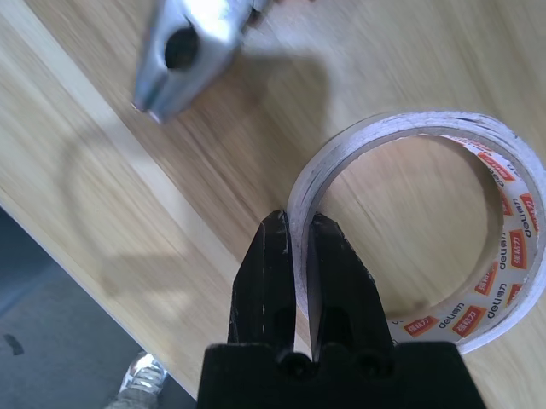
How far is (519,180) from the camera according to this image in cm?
10.6

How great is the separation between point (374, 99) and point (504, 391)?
131 mm

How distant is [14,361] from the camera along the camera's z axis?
795mm

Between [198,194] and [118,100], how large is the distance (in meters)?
0.04

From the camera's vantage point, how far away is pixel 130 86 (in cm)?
10.0

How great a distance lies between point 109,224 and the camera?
11.0 centimetres

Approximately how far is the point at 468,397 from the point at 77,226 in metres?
0.11

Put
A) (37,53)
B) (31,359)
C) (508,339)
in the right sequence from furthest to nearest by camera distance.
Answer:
1. (31,359)
2. (508,339)
3. (37,53)

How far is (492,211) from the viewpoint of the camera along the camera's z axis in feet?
0.38

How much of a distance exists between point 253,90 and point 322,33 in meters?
0.03

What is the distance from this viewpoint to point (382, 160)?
0.359ft

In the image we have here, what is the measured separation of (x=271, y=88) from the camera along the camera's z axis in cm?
10.2

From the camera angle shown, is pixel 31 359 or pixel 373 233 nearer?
pixel 373 233

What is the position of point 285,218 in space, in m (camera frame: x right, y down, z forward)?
(0.005, 0.005, 0.109)

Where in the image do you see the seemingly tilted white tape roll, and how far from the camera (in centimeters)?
(426, 230), 11.6 centimeters

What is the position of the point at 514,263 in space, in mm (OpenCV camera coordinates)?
(85, 21, 115)

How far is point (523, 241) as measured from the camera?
0.369 feet

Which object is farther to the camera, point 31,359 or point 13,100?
point 31,359
